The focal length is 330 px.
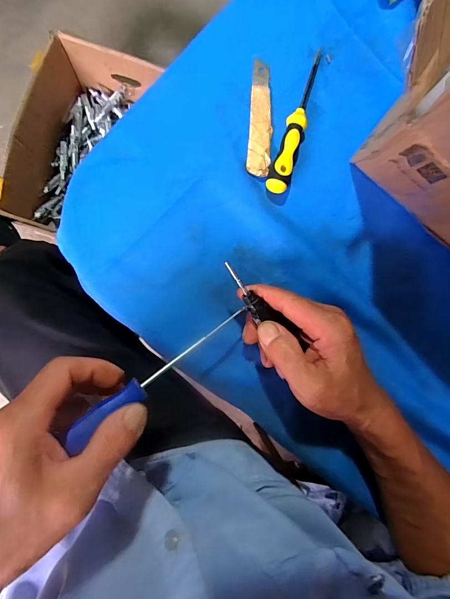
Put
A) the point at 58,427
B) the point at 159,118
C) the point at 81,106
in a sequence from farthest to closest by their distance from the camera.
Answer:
the point at 81,106
the point at 159,118
the point at 58,427

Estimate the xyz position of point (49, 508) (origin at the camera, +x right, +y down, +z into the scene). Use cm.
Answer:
(-9.7, 11.6, 18.2)

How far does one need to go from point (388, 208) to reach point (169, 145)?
23.1cm

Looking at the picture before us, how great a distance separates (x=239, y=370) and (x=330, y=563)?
0.17 meters

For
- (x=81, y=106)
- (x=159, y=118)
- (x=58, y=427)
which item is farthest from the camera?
(x=81, y=106)

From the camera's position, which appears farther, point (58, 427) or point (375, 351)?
point (375, 351)

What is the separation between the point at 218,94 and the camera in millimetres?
325

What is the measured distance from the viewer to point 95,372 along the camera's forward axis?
9.19 inches

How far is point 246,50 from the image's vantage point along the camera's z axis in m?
0.33

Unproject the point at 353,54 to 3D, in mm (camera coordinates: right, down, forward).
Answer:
(134, -256, 342)

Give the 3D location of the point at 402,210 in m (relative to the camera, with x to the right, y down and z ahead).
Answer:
(0.184, -0.093, 0.340)

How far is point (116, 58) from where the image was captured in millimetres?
745

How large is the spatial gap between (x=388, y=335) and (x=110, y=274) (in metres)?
0.28

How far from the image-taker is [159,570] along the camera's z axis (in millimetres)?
265

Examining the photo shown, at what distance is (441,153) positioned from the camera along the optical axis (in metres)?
0.24

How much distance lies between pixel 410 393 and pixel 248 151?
29.4cm

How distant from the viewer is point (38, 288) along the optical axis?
0.33m

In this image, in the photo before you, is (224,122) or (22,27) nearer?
(224,122)

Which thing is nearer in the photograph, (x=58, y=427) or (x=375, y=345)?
(x=58, y=427)

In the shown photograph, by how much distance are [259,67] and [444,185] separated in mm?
211

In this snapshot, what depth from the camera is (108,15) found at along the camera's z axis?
946mm

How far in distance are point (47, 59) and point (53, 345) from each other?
0.75m

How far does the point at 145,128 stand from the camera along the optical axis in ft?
1.02
